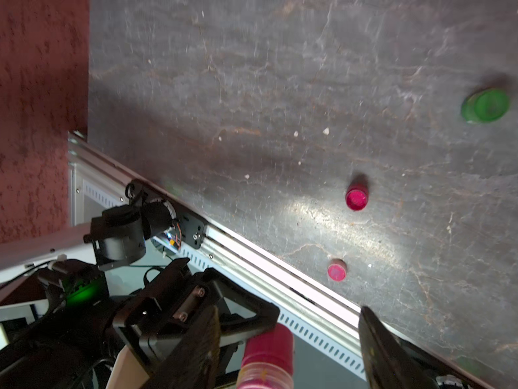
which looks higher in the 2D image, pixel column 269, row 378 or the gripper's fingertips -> The gripper's fingertips
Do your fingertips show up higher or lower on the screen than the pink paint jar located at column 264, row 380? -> Higher
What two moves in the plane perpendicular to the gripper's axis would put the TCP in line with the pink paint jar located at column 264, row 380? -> Left by 0.015 meters, down by 0.054 meters
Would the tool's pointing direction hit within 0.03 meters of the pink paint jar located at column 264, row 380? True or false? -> False
